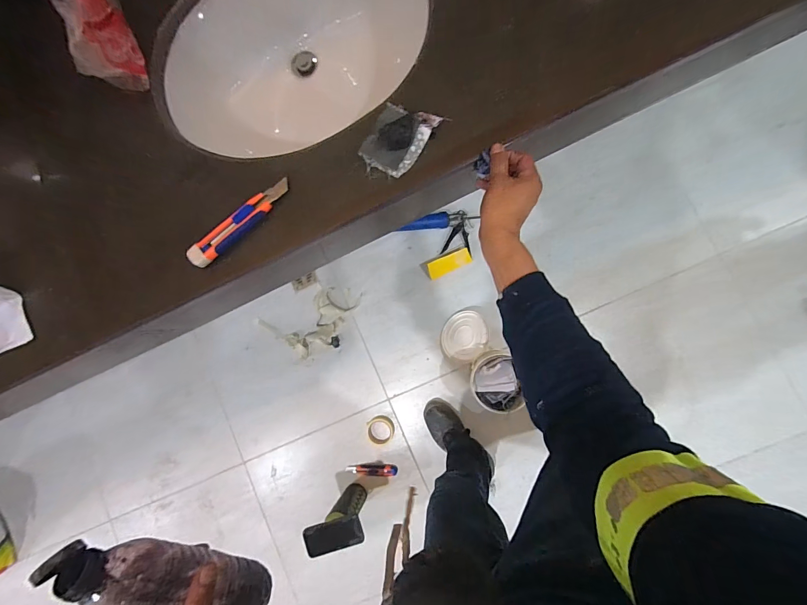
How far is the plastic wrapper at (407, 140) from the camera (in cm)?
48.7
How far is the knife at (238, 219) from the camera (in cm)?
51.0
